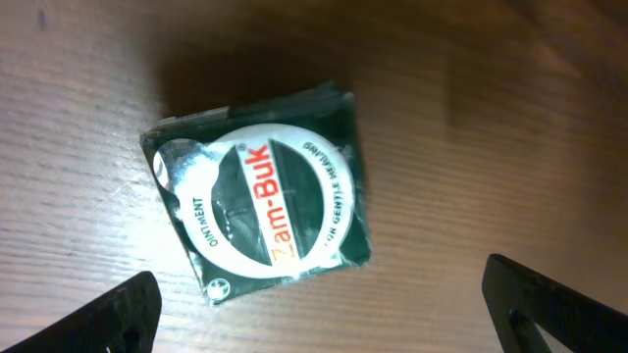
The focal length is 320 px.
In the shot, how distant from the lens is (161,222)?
122mm

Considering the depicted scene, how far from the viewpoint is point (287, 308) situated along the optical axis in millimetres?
150

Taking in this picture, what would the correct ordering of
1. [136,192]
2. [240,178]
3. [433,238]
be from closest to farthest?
[240,178] → [136,192] → [433,238]

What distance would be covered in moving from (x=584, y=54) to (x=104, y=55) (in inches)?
7.14

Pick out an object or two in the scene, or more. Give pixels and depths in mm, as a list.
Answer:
- dark green Zam-Buk ointment box [261,196]: 95 mm

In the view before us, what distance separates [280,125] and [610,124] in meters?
0.160

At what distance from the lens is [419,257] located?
154 mm

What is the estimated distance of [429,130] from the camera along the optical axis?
130mm

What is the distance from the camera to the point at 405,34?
0.374 ft

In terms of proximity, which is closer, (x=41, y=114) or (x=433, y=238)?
(x=41, y=114)

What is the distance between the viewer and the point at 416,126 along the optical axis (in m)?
0.128

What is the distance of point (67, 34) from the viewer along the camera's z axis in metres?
0.094

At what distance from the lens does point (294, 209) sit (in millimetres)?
97

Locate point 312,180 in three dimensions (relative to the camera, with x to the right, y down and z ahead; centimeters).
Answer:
(0.0, 0.2, 9.6)

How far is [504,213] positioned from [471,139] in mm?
47

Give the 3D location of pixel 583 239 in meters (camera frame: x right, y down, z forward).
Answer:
(0.150, 0.036, 0.174)

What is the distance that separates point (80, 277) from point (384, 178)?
0.127 metres

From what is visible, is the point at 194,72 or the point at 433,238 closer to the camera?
the point at 194,72
